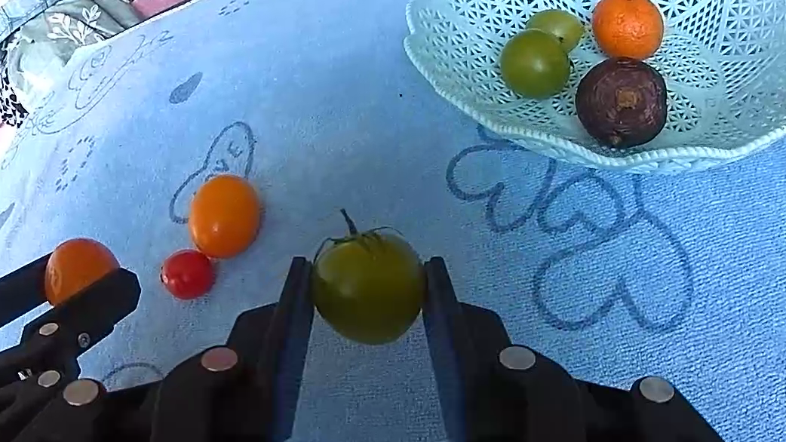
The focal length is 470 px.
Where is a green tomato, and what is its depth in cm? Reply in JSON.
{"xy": [366, 283], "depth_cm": 10.8}
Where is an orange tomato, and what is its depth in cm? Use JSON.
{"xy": [224, 211], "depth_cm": 22.2}
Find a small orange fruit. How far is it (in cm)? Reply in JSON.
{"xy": [626, 24], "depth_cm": 19.4}
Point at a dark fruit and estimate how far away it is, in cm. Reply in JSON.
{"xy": [622, 96], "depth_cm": 17.1}
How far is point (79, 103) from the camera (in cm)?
45.1
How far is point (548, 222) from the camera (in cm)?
18.1
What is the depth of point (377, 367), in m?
0.169
